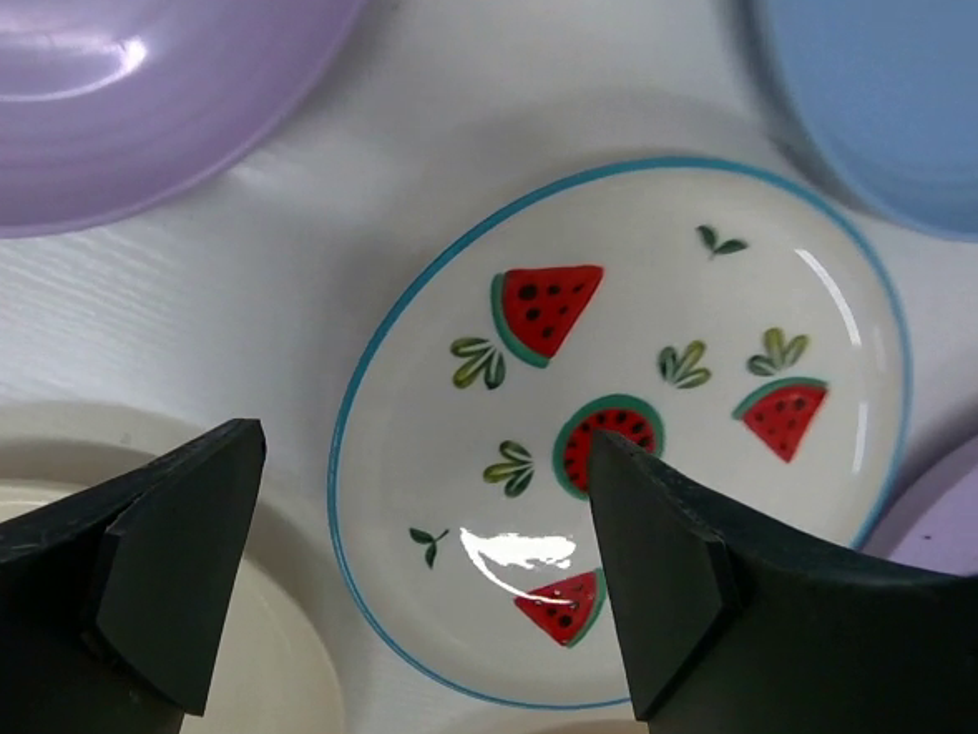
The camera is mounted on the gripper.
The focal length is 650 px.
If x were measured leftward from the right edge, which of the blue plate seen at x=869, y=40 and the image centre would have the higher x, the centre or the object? The centre.
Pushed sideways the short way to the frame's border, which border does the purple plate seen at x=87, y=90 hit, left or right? Left.
